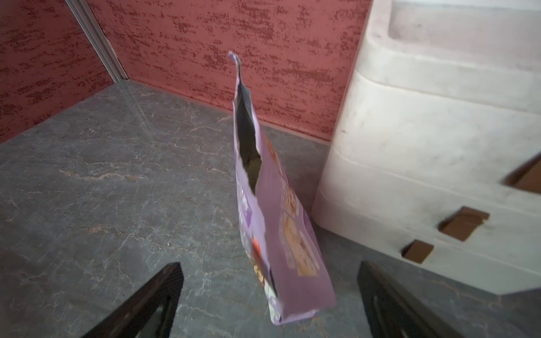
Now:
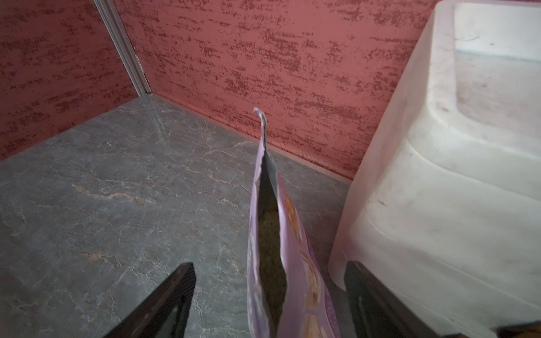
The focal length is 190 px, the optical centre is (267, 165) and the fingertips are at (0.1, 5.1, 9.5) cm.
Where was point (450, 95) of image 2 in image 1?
[384, 26]
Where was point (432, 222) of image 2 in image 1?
[380, 137]
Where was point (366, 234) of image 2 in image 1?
[335, 166]
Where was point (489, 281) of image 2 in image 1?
[426, 181]
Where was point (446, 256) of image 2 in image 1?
[394, 167]
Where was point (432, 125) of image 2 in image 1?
[369, 49]
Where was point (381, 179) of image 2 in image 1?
[342, 111]
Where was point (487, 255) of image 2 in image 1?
[420, 157]
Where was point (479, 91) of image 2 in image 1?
[414, 29]
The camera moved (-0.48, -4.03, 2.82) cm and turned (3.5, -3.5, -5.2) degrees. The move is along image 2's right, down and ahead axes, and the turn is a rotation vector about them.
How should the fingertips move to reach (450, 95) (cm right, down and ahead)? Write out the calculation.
In image 1: (384, 26)
Lens distortion: small, but non-square pixels can throw off triangulation
Depth by eye ≈ 11.0 cm
Right of the camera ≈ 10.7 cm
Down from the camera ≈ -3.8 cm
From the fingertips = (right, down, depth) − fingertips = (10.7, -3.8, 11.0) − (0.1, 5.1, 9.5) = (10.6, -8.9, 1.5) cm
Is that point where the fingertips would close? no
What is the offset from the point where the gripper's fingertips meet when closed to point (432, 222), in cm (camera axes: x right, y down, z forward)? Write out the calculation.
In image 1: (380, 137)
Lens distortion: small, but non-square pixels can throw off triangulation
Depth by eye ≈ 13.2 cm
Right of the camera ≈ 11.6 cm
Down from the camera ≈ 3.7 cm
From the fingertips = (right, down, depth) − fingertips = (11.6, 3.7, 13.2) − (0.1, 5.1, 9.5) = (11.5, -1.4, 3.7) cm
Is that point where the fingertips would close? no
